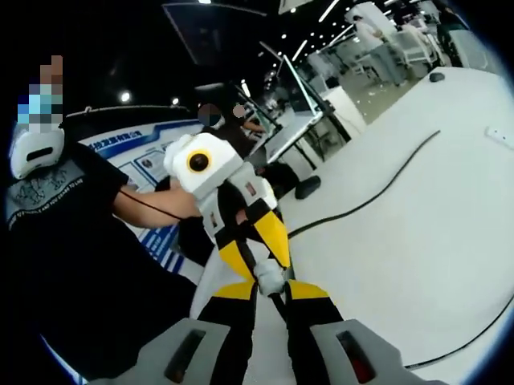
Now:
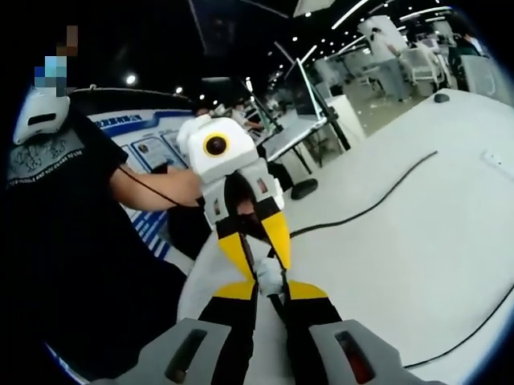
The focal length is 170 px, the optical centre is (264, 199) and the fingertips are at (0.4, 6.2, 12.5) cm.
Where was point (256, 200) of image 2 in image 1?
[247, 205]
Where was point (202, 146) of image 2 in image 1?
[186, 165]
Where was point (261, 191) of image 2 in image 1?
[250, 194]
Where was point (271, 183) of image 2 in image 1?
[259, 185]
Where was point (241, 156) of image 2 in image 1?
[225, 167]
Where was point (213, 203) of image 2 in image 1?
[210, 216]
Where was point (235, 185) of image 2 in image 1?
[227, 194]
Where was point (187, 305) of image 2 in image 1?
[197, 312]
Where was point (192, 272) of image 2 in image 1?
[201, 280]
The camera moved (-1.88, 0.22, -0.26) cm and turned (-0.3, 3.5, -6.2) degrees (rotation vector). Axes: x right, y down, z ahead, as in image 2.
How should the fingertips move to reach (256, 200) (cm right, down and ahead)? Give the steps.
In image 1: (247, 205)
Lens distortion: small
With the camera's turn undone = (247, 205) rotated by (0.3, -3.5, 6.2) degrees = (236, 202)
Disparity in x = 236 - 256 = -20 px
Pixels from centre = 236 - 264 = -28 px
Depth = (focal length * move right - pixels from centre * move ahead) / disparity = (170 * (-1.88) - (-28) * (-0.26)) / (-20) = (-319.6 - 7.28) / (-20) = -326.88 / (-20) = 16.3 cm
Right of the camera = (x - centre x) * depth / focal length = (256 - 264) * 16.3 / 170 = -0.8 cm
Down from the camera = (y - centre y) * depth / focal length = (200 - 199) * 16.3 / 170 = 0.1 cm
Offset = (right, down, depth) - fingertips = (-0.8, 0.1, 16.3) - (0.4, 6.2, 12.5) = (-1.2, -6.1, 3.8) cm
Would the fingertips close on that exact spot? no
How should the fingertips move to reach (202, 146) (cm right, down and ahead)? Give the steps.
In image 1: (186, 165)
Lens distortion: too large to triangulate
Depth by eye ≈ 14.6 cm
Right of the camera ≈ -5.8 cm
Down from the camera ≈ -5.0 cm
Offset = (right, down, depth) - fingertips = (-5.8, -5.0, 14.6) - (0.4, 6.2, 12.5) = (-6.2, -11.2, 2.1) cm
Would the fingertips close on that exact spot? no
